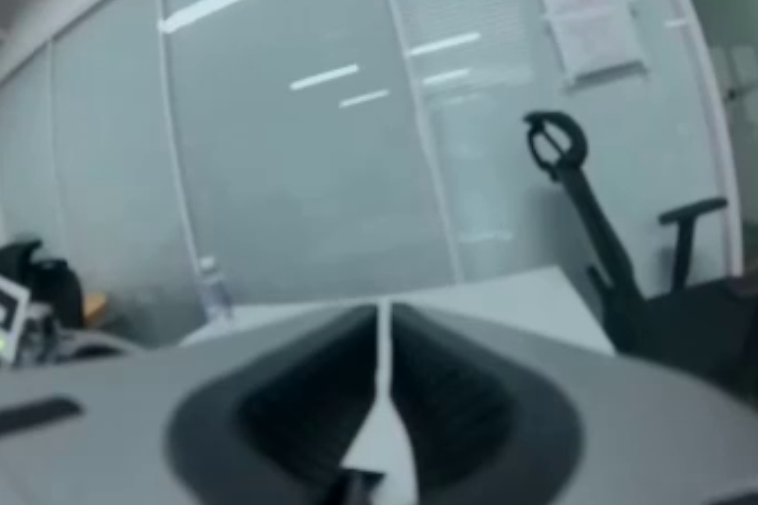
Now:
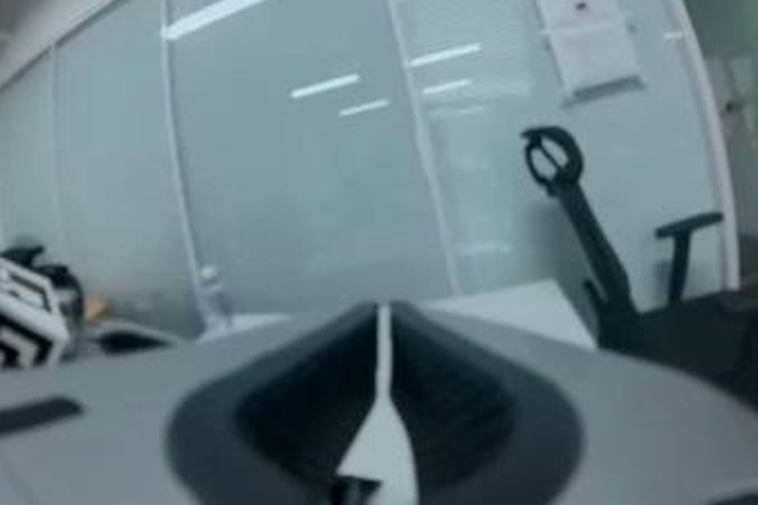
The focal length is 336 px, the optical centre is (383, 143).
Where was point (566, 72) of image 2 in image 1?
[568, 58]
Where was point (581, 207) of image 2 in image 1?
[585, 193]
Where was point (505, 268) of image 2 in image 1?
[508, 255]
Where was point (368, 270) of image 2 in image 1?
[370, 259]
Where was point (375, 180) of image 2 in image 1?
[376, 169]
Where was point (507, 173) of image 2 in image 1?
[510, 160]
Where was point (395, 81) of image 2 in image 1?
[395, 71]
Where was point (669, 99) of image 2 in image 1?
[672, 85]
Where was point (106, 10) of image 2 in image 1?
[102, 3]
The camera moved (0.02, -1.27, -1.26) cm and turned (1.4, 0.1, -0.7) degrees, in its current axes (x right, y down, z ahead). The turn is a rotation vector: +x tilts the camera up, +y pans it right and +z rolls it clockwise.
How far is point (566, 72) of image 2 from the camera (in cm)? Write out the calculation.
Match in image 1: (568, 58)
Lens distortion: too large to triangulate
Depth by eye ~ 110.3 cm
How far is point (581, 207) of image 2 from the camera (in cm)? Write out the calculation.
Match in image 1: (585, 193)
Lens distortion: too large to triangulate
Depth by eye ~ 69.0 cm
